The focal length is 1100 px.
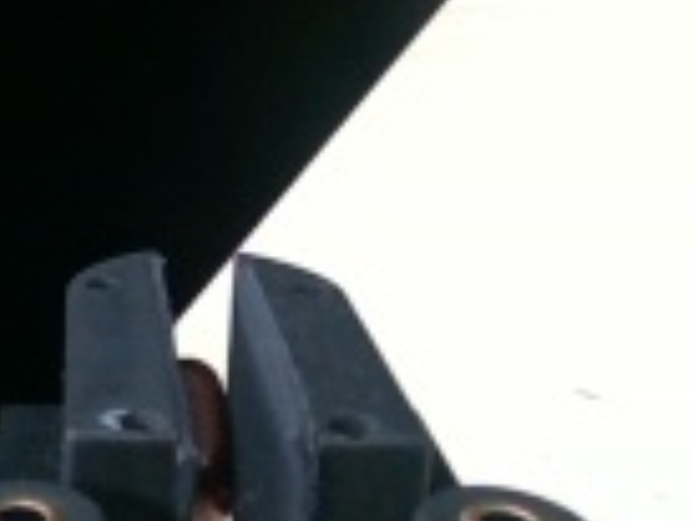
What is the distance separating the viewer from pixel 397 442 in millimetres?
76

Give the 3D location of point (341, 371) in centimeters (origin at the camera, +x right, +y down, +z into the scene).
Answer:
(-0.1, 0.8, 8.5)

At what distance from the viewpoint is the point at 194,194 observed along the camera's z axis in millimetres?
1240

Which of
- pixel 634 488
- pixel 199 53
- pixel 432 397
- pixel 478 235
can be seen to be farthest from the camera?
pixel 199 53

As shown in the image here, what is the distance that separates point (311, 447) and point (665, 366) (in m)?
0.333

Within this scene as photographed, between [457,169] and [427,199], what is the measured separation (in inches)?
0.77

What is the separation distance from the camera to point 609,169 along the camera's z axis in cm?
46.6

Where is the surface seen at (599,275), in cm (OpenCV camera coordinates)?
(8.8, 0.6, 43.2)

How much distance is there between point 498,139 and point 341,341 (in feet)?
1.427

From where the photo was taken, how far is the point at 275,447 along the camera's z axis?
86 millimetres

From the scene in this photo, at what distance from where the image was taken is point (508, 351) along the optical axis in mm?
432

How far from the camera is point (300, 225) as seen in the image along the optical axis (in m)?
0.556

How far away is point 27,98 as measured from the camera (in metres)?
1.090

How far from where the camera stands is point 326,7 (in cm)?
127.7

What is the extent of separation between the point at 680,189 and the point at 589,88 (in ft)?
0.271

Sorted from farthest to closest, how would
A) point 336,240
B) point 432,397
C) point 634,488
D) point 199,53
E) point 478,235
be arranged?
1. point 199,53
2. point 336,240
3. point 478,235
4. point 432,397
5. point 634,488

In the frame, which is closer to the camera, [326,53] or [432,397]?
[432,397]

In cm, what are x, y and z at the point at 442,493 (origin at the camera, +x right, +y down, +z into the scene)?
(0.6, 1.5, 7.5)

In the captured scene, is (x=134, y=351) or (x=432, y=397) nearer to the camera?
(x=134, y=351)

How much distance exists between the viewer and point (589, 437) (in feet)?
1.280

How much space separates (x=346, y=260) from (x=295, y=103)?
0.789 metres

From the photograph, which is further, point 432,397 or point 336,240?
point 336,240

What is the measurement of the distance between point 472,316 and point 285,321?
1.200 ft
